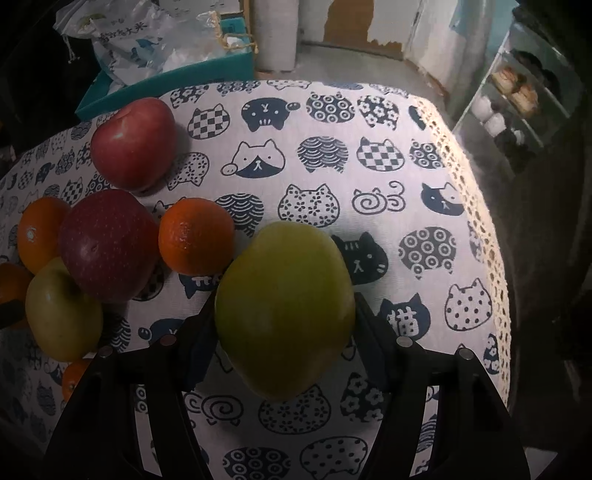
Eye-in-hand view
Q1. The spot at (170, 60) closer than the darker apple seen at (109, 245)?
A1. No.

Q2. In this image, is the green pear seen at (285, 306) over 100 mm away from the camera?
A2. No.

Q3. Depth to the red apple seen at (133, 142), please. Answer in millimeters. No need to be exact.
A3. 112 mm.

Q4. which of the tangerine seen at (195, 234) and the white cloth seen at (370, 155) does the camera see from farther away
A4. The white cloth.

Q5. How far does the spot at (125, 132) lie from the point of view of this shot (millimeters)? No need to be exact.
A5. 107 mm.

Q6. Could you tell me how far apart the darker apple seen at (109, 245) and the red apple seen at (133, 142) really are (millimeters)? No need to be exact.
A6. 71 mm.

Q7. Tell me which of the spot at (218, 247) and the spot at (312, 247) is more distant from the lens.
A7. The spot at (218, 247).

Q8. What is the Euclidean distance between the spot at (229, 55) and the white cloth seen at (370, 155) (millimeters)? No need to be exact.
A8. 287 mm.

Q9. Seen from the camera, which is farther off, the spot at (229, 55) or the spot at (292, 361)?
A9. The spot at (229, 55).

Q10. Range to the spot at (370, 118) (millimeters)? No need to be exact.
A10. 169 mm.

